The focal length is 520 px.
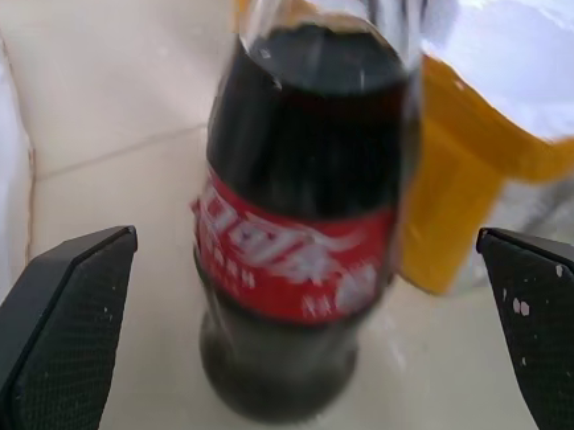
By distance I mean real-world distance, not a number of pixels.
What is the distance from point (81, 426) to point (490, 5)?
20.1 centimetres

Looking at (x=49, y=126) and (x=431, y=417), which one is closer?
(x=431, y=417)

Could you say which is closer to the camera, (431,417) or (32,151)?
(431,417)

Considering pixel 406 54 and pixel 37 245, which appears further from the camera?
pixel 37 245

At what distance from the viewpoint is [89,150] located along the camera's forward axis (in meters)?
0.271

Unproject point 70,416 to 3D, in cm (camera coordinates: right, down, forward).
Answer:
(-2.9, 2.7, 6.9)

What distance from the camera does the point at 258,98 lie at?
10.7 centimetres

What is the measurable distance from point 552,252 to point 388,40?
0.051 meters

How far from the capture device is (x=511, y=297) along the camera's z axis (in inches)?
3.71

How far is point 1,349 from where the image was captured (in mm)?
60

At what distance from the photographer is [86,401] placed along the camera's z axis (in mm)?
74

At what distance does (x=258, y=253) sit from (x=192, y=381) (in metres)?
0.092

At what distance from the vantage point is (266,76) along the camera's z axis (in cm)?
10.5

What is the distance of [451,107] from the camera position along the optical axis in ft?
0.522

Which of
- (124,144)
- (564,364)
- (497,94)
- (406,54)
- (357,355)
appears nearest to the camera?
(564,364)

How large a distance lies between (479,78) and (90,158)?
194 millimetres

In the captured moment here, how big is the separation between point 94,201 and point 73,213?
0.039 ft

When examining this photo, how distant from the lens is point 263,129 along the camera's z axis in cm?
10.8

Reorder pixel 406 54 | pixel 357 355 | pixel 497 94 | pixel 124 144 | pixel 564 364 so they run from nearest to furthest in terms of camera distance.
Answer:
pixel 564 364, pixel 406 54, pixel 497 94, pixel 357 355, pixel 124 144

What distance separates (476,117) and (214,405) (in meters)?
0.130

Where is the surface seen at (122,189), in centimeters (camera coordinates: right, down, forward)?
(-8.1, -1.2, 25.4)

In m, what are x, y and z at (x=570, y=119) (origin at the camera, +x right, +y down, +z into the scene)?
(0.082, -0.028, 0.153)

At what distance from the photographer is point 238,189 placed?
116 mm
